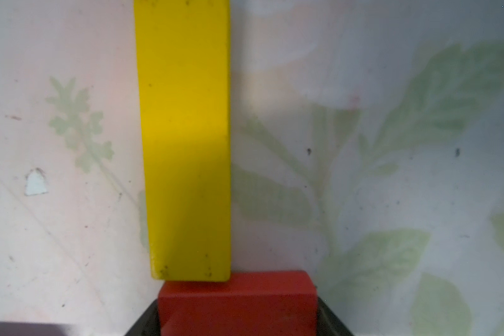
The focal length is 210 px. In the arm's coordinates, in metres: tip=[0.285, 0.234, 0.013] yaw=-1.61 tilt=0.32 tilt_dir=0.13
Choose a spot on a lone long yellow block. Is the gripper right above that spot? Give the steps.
Lone long yellow block: at (186, 136)
Going straight down, the gripper lands at: (229, 304)
Gap right in the picture ≈ -0.015 m
Gap up in the picture ≈ 0.067 m
Picture right, in the arm's axes = (cos(yaw), sin(yaw)) = (cos(-1.61), sin(-1.61)) = (-0.039, -0.999)
Picture up, in the arm's axes = (-sin(yaw), cos(yaw)) = (0.999, -0.039)
Move = gap right * picture right + gap up * picture up = -0.015 * (-0.039, -0.999) + 0.067 * (0.999, -0.039) = (0.068, 0.012) m
Goal = tip + move = (0.285, 0.234) + (0.068, 0.012) = (0.353, 0.246) m
Length of the move = sqrt(0.068^2 + 0.012^2) = 0.069 m
Lined up (within 0.02 m)? 0.069 >= 0.02, so no
